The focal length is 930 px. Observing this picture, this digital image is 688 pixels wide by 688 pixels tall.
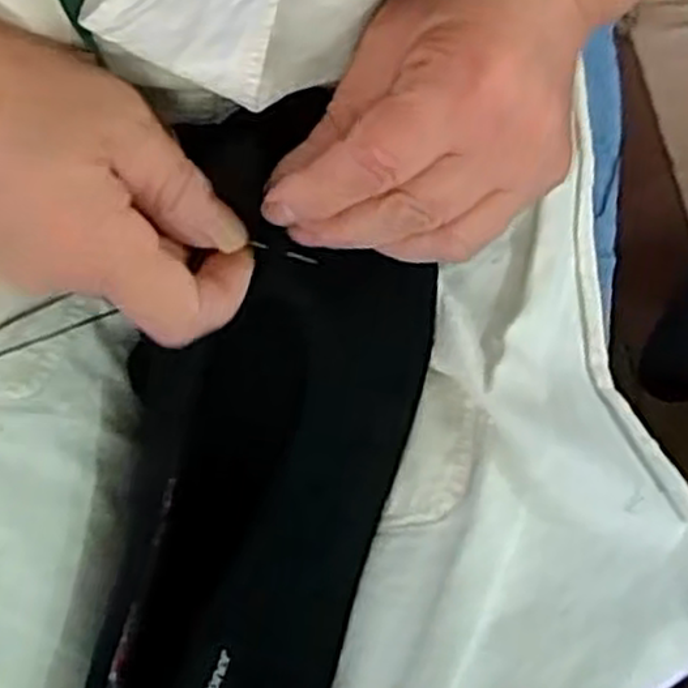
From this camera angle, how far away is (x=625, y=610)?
1.058ft

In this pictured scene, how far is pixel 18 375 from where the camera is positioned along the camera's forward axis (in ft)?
1.073

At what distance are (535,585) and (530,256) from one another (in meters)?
0.115

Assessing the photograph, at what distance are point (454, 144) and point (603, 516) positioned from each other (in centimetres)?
13.4

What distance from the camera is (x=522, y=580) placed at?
326 millimetres

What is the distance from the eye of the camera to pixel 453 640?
1.046 feet

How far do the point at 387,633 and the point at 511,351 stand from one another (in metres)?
0.103

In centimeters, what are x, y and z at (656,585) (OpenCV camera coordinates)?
(10.0, 7.6, 32.2)

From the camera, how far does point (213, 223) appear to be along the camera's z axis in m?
0.311

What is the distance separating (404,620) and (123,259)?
0.152 m

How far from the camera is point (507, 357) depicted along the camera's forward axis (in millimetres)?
335

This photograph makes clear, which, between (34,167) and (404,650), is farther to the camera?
(404,650)

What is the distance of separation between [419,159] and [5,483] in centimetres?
17.4

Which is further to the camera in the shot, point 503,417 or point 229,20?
point 503,417

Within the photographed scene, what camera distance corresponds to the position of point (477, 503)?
0.325m

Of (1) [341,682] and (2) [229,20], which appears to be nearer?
(2) [229,20]

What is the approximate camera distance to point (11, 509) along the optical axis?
12.37 inches

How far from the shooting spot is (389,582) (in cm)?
33.2

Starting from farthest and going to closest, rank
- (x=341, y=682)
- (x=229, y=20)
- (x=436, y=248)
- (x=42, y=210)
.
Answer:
(x=341, y=682), (x=436, y=248), (x=42, y=210), (x=229, y=20)

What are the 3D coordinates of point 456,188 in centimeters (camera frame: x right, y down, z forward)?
(3.5, -4.9, 28.9)

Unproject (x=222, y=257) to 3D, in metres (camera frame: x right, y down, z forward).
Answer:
(-0.041, -0.030, 0.313)

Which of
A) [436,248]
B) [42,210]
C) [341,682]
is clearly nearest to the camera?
[42,210]
